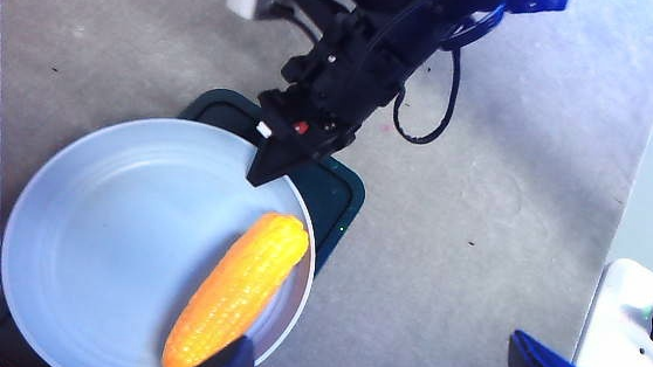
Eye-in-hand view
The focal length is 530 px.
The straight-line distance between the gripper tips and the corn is 26.7 centimeters.
